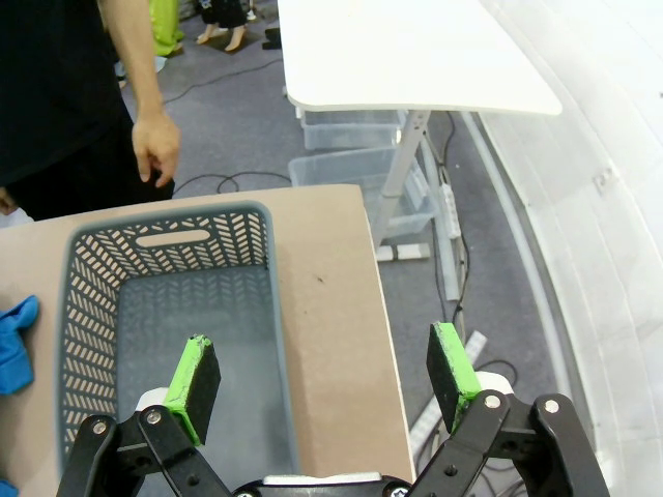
[INFO] the spot at pixel column 647, row 159 depth: 85 centimetres
[INFO] distance from camera to the spot at pixel column 433, row 310: 142 centimetres
[INFO] the spot at pixel column 464, row 286 depth estimate: 147 centimetres
[INFO] sensor-to-spot at pixel column 473, row 471 distance: 7 centimetres
[INFO] far object the spot at pixel column 226, row 385 vs the spot at pixel column 436, row 406: the spot at pixel column 436, row 406
[INFO] distance between the spot at pixel column 433, row 310 and the spot at pixel column 436, row 406: 37 centimetres
[INFO] Distance (the spot at pixel column 473, row 471, the spot at pixel column 364, row 381): 35 centimetres
